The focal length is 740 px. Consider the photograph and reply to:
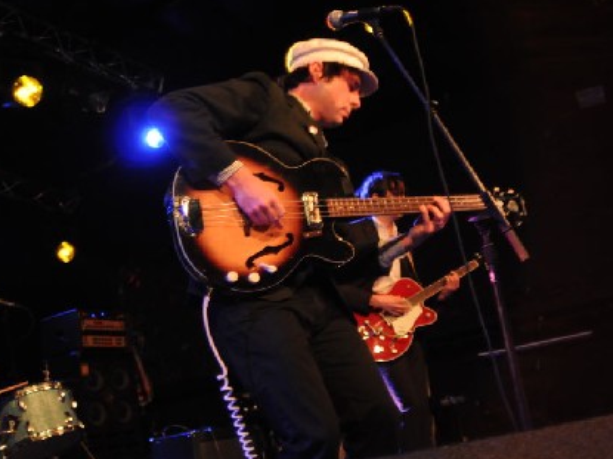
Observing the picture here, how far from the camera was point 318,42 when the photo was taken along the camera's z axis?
3.21 meters

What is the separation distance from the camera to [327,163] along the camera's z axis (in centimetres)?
300

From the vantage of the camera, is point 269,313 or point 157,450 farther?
point 157,450

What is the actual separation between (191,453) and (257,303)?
3.34 m

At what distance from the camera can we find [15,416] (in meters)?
5.25

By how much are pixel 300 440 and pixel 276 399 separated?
0.51 feet

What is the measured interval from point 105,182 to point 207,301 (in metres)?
6.59

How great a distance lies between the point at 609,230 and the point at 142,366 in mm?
5096

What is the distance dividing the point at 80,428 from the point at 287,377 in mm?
3721

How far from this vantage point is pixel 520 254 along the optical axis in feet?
10.2

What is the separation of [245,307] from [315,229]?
441mm

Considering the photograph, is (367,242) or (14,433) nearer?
(367,242)

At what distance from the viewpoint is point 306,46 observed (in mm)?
3228

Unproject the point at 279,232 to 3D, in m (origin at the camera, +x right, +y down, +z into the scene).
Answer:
(-0.10, 0.01, 2.73)

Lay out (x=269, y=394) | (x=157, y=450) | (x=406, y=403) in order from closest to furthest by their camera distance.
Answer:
(x=269, y=394)
(x=406, y=403)
(x=157, y=450)

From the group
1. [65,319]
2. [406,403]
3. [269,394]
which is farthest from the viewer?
[65,319]

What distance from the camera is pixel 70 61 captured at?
6625 millimetres

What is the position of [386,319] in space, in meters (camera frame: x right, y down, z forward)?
(0.55, 0.62, 5.04)

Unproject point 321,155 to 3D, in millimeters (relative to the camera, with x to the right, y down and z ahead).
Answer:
(61, -303, 3030)

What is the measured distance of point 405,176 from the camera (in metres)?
7.47

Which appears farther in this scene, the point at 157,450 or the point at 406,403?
the point at 157,450

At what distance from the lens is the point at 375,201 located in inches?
126

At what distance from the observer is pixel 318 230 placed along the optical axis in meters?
2.82
